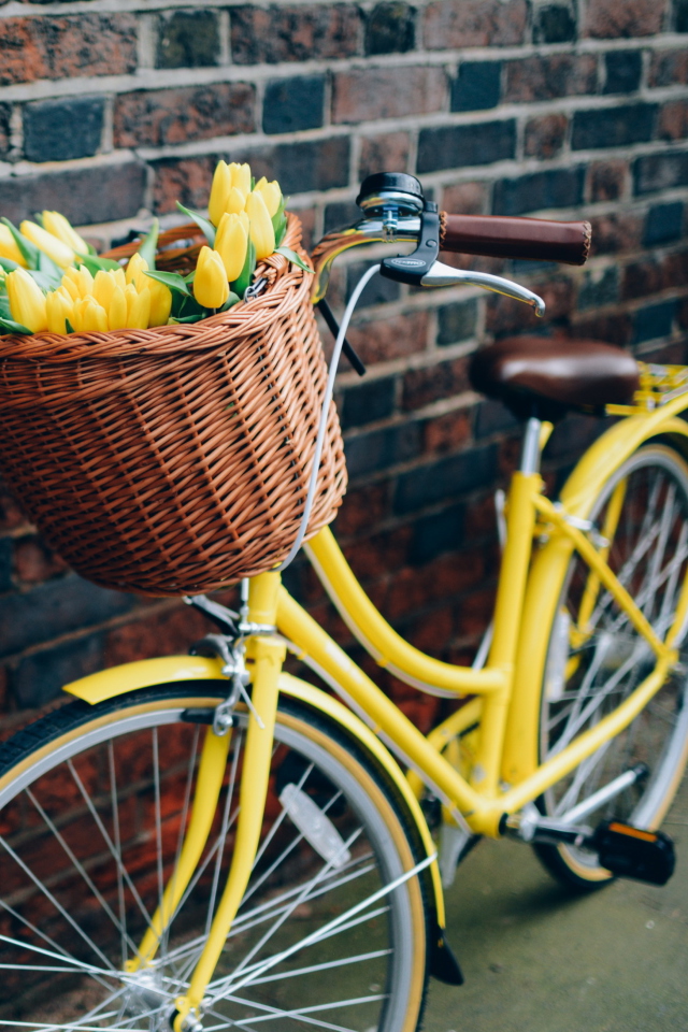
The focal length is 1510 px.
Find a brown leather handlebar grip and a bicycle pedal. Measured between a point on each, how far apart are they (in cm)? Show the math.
Brown leather handlebar grip: at (516, 238), depth ≈ 135.6 cm
Bicycle pedal: at (634, 851), depth ≈ 181.7 cm
Gap in the image plane ≈ 68.1 cm
Depth gap = 181.7 - 135.6 = 46.1 cm
Straight-line distance = sqrt(gap in the image plane^2 + depth gap^2) = sqrt(68.1^2 + 46.1^2) = 82.2 cm
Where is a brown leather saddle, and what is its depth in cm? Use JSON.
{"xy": [555, 375], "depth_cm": 171.4}
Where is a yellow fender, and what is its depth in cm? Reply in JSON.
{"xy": [309, 698], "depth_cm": 149.1}
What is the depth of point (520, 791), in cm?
177.4
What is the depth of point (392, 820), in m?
1.553
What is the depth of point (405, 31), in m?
1.812
